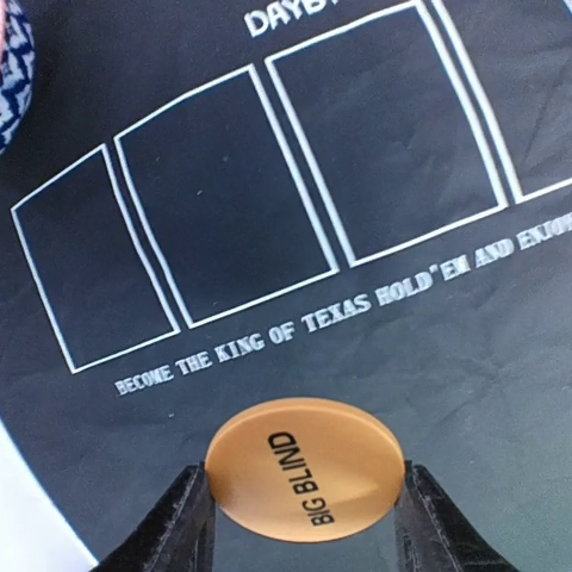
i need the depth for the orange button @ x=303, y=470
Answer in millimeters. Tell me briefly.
86 mm or so.
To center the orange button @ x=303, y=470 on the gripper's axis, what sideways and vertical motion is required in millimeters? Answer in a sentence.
Move 0 mm left and 11 mm up to align with the orange button @ x=303, y=470.
